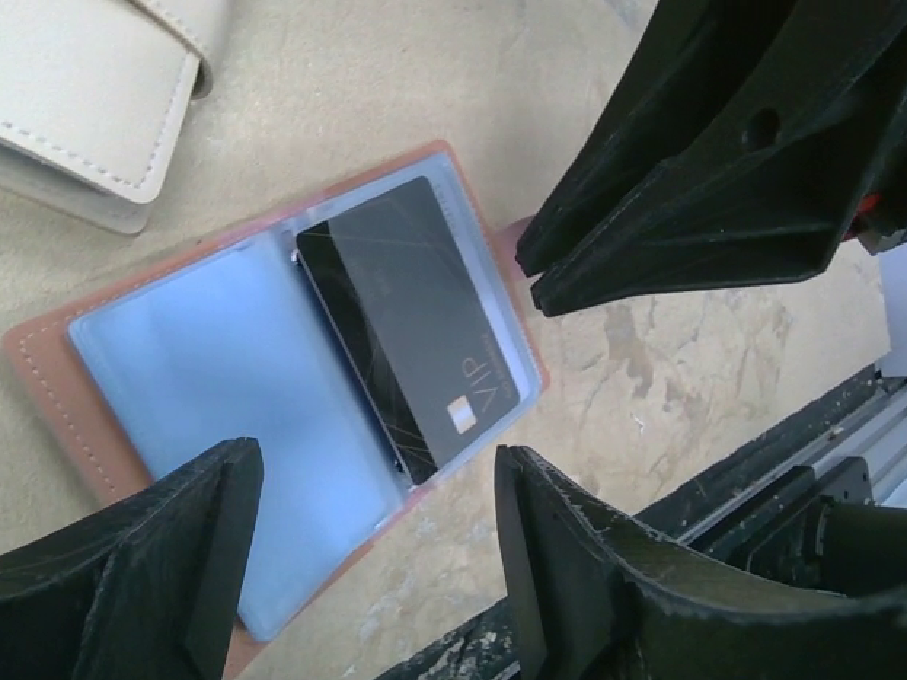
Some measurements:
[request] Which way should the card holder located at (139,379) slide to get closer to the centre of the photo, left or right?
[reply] Right
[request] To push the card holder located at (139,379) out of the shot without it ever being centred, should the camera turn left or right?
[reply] Right
